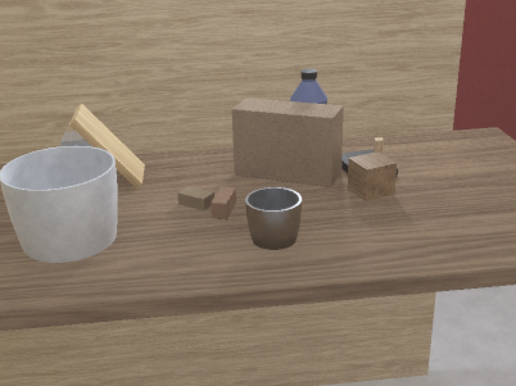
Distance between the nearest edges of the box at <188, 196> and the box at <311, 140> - 118 mm
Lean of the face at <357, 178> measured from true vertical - 0 degrees
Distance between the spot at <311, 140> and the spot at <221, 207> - 208 mm
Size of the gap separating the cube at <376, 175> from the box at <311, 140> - 27 mm
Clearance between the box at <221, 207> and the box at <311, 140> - 108 mm
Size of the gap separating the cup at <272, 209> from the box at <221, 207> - 60 mm
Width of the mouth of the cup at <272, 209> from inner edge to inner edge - 77 mm
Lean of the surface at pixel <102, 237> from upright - 9 degrees
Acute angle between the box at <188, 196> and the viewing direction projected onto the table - 59 degrees
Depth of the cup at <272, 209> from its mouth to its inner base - 63 mm
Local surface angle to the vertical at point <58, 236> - 7 degrees
